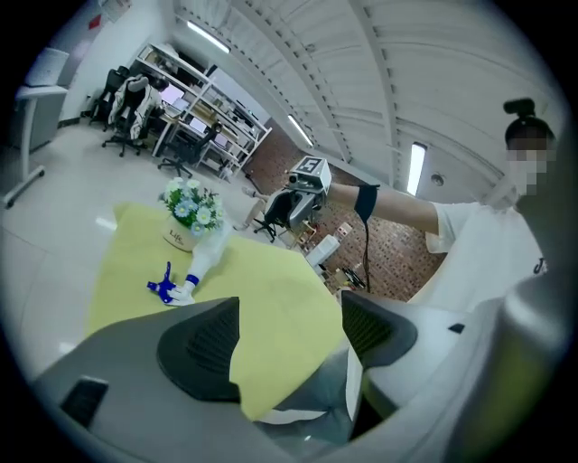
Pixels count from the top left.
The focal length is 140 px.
<question>Determine whether the flower pot near <181, 238> is positioned at a distance of less than 0.73 m from the camera. Return a boolean.</question>
<answer>true</answer>
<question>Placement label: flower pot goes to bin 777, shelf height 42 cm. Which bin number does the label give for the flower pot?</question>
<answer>The label gives bin 777 for the flower pot.</answer>
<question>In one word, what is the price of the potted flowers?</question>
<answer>Unknown</answer>
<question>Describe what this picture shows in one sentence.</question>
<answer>A wide-angle view from a gripper shows a table with a yellow cover holding a pot of flowers and a white and blue spray bottle, with a person in a white shirt holding up a device and office desks and chairs behind.</answer>
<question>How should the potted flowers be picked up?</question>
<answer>Grip the pot gently by its sides and keep it upright, without squeezing the flowers.</answer>
